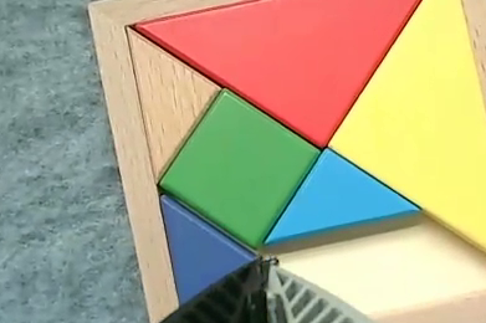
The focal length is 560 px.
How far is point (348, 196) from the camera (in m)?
0.167
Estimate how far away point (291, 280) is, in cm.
12.4
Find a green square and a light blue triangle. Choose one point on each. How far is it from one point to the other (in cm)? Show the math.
Green square: pixel (239, 167), depth ~ 16.8 cm
Light blue triangle: pixel (336, 199), depth ~ 16.7 cm
Gap in the image plane ~ 3.1 cm
Depth gap = 16.8 - 16.7 = 0.1 cm
Total distance = sqrt(gap in the image plane**2 + depth gap**2) = sqrt(3.1**2 + 0.1**2) = 3.1 cm
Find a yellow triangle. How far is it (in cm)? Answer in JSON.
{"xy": [436, 119], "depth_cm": 16.8}
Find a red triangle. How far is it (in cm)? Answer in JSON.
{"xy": [298, 37], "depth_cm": 17.0}
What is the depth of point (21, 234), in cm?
17.7
